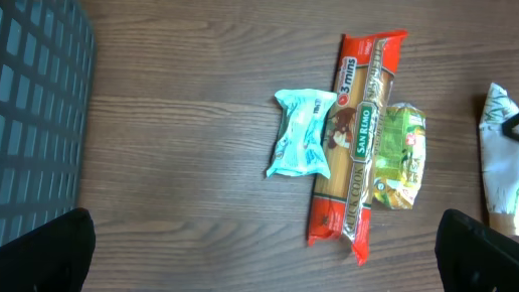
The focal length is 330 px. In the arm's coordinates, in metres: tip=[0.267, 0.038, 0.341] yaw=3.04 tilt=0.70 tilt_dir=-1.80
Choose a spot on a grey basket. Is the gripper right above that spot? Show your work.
Grey basket: pixel (15, 44)
Going straight down, the gripper lands at: (231, 199)
Error right in the image ≈ -0.178 m
Error up in the image ≈ 0.120 m
Image right, in the arm's axes = (cos(yaw), sin(yaw)) = (cos(3.04), sin(3.04)) = (-0.995, 0.101)
Image up, in the arm's axes = (-sin(yaw), cos(yaw)) = (-0.101, -0.995)
Move = error right · image right + error up · image up = -0.178 · (-0.995, 0.101) + 0.120 · (-0.101, -0.995) = (0.165, -0.137) m
Goal = tip + move = (0.267, 0.038) + (0.165, -0.137) = (0.432, -0.099) m
Length of the move = √(0.165² + (-0.137)²) = 0.214 m
Lined up (within 0.02 m)? 0.214 ≥ 0.02, so no
